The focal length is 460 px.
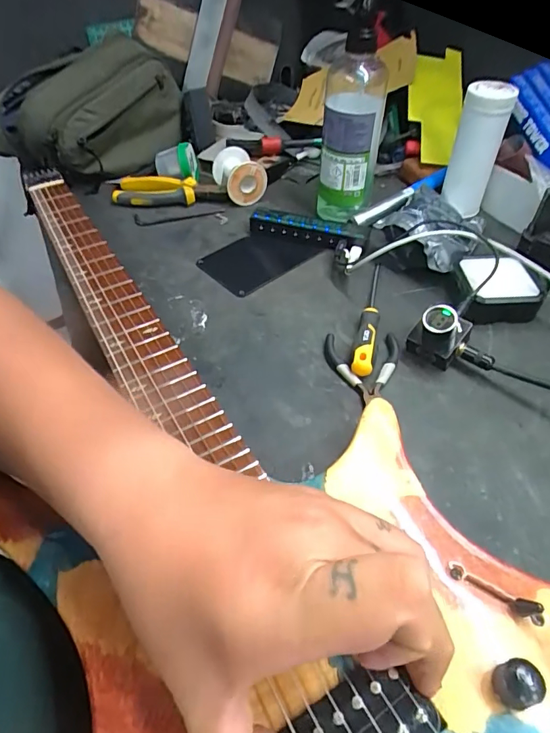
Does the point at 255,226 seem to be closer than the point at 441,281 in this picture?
No

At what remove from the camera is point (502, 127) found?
0.486m

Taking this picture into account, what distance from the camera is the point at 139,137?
615 mm

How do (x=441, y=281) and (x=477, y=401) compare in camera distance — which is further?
(x=441, y=281)

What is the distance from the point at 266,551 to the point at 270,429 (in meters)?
0.197

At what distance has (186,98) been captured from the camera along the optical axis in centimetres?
67.1

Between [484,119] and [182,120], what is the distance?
1.355 feet

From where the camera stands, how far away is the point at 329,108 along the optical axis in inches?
18.82

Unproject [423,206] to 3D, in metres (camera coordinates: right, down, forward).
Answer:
(0.165, -0.179, 0.508)

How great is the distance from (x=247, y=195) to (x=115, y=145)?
181 millimetres

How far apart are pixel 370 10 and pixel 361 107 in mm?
80

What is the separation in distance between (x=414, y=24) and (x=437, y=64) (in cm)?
9.3

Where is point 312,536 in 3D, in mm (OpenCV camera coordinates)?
(14, 65, 174)

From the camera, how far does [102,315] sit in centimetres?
38.4

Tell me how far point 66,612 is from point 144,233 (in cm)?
43.6

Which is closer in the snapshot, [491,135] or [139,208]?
[491,135]

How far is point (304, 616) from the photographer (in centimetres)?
15.2

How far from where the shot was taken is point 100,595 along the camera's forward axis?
23.9cm

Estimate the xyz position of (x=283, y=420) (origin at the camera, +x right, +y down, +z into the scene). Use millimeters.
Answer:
(7, 43, 369)

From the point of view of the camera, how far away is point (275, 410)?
37.3 centimetres

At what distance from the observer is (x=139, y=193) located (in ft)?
1.941

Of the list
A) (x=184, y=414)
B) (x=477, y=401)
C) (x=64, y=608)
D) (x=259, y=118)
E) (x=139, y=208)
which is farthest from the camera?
(x=259, y=118)

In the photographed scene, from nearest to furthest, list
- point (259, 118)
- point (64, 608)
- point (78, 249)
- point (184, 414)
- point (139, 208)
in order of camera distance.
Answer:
point (64, 608) → point (184, 414) → point (78, 249) → point (139, 208) → point (259, 118)
